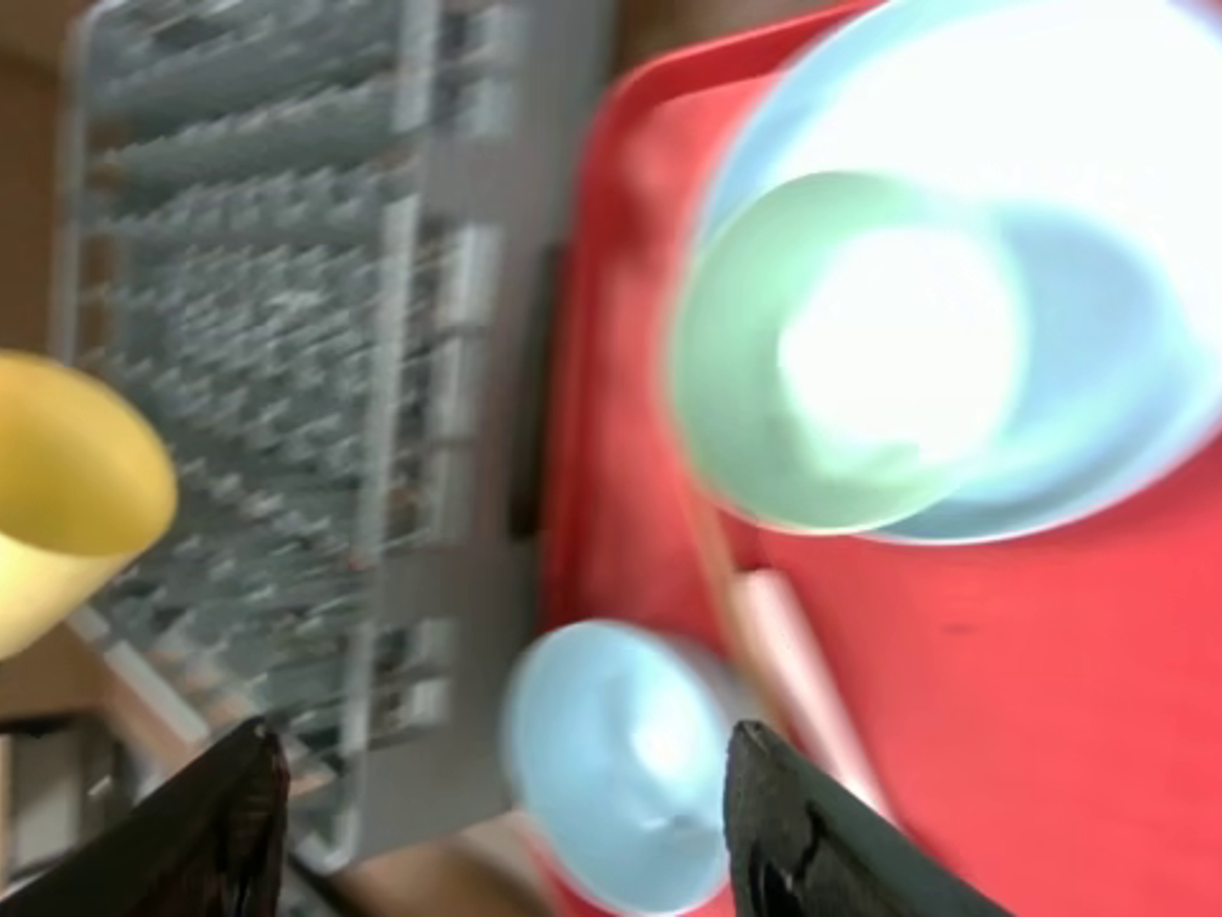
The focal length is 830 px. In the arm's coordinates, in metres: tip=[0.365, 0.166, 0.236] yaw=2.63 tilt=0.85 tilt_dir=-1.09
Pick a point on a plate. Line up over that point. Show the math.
Plate: at (1131, 154)
Where the gripper would land: (1020, 560)
Gap right in the picture ≈ 0.030 m
Gap up in the picture ≈ 0.125 m
Picture right, in the arm's axes = (cos(yaw), sin(yaw)) = (cos(2.63), sin(2.63)) = (-0.872, 0.490)
Picture up, in the arm's axes = (-sin(yaw), cos(yaw)) = (-0.490, -0.872)
Move = gap right * picture right + gap up * picture up = 0.030 * (-0.872, 0.490) + 0.125 * (-0.490, -0.872) = (-0.087, -0.094) m
Target = tip + move = (0.365, 0.166) + (-0.087, -0.094) = (0.278, 0.072) m
Distance to move = sqrt((-0.087)^2 + (-0.094)^2) = 0.128 m
Lined up before the move (within 0.02 m)? 0.128 >= 0.02, so no
